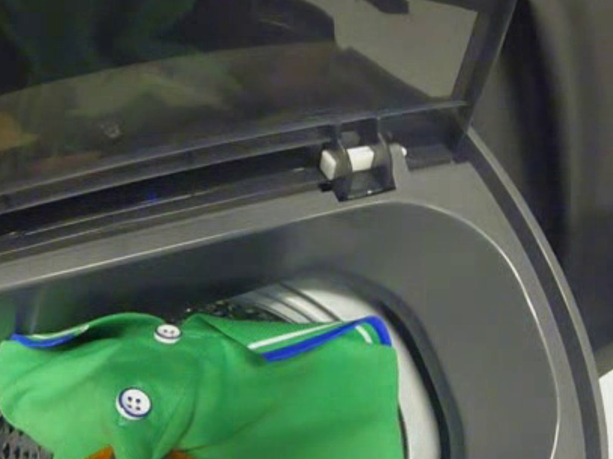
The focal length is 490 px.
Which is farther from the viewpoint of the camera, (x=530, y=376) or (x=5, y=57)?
(x=530, y=376)

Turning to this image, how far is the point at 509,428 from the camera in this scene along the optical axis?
0.631ft

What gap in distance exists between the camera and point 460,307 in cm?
22.9

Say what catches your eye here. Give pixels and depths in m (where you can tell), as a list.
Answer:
- green shirt (258, 422)
- top-loading washing machine (499, 331): 0.211 m

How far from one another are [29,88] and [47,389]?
0.385ft

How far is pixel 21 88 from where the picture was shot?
0.442 feet

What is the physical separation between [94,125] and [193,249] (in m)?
0.067

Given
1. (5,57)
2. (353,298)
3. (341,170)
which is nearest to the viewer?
(5,57)

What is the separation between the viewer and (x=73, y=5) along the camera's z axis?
119mm

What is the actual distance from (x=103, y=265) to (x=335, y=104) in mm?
123

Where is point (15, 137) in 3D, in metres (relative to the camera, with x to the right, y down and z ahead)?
(-0.100, -0.040, 0.150)

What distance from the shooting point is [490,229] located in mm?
225

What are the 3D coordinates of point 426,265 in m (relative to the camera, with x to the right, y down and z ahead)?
(0.060, 0.019, 0.238)

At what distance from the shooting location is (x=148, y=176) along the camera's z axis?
0.633 feet

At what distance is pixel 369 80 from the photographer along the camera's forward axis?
7.92 inches

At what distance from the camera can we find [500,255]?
21.5 cm

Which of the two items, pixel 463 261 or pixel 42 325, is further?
pixel 463 261
